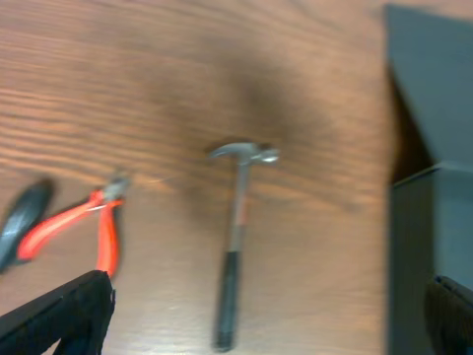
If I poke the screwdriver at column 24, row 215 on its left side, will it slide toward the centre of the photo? yes
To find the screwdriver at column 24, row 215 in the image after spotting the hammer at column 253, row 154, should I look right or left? left
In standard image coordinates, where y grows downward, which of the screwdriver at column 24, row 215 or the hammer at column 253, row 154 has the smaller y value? the hammer
